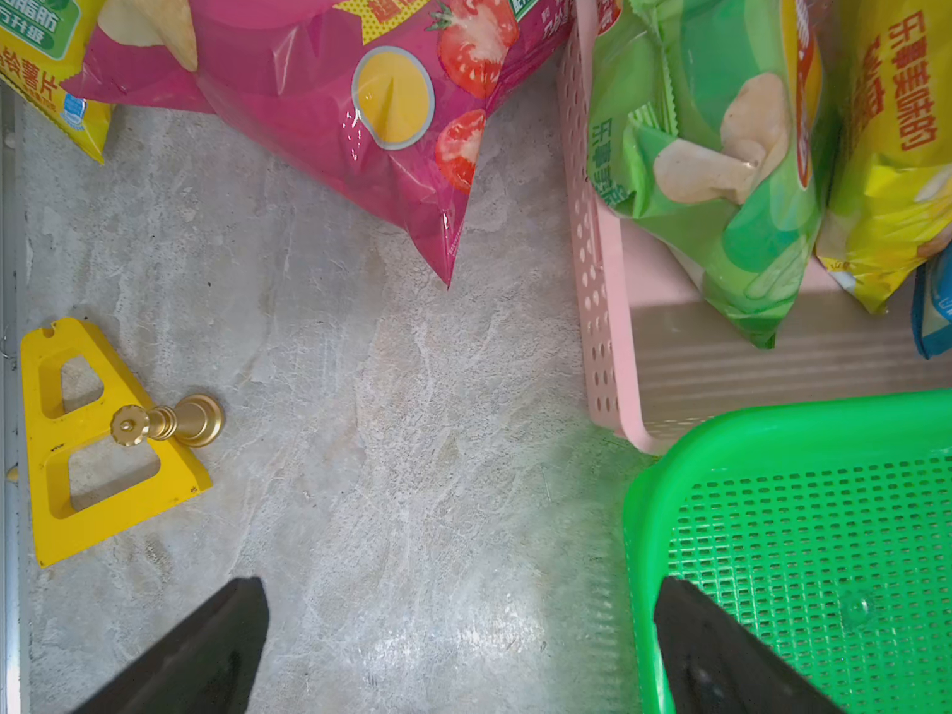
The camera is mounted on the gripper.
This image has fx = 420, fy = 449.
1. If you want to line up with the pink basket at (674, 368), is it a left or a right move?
right
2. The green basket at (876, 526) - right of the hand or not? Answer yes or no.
yes
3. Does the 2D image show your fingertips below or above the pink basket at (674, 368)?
below
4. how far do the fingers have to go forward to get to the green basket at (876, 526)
13.8 cm
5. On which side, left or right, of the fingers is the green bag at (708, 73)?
right
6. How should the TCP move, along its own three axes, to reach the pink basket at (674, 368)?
14.2 cm right, 5.3 cm down, 18.8 cm forward
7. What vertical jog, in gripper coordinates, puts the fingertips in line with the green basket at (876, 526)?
13.7 cm down
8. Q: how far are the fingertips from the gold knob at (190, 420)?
22.1 cm
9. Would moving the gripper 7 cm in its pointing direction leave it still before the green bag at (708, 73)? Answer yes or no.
yes
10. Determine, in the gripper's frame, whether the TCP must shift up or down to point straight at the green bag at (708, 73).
up
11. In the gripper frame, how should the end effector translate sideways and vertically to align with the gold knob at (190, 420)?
16.0 cm left, 5.9 cm down
